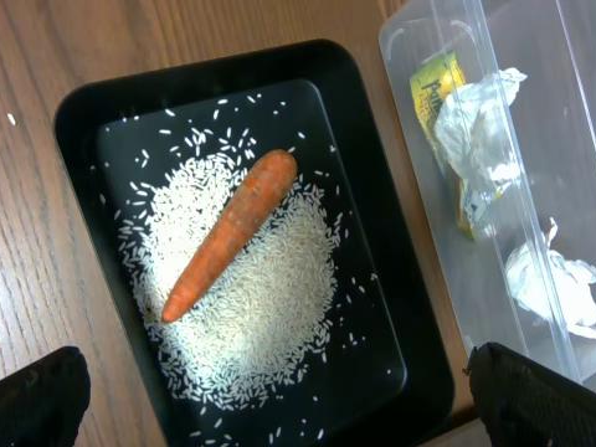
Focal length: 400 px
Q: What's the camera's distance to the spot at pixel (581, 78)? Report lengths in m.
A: 0.311 meters.
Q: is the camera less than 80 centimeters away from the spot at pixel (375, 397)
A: Yes.
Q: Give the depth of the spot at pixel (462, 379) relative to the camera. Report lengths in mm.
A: 340 millimeters.
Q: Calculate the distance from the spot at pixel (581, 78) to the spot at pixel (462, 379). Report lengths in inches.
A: 9.9 inches.
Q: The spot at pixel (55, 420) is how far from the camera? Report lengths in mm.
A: 80 millimeters.
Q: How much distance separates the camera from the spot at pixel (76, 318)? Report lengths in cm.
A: 23.2 centimeters.
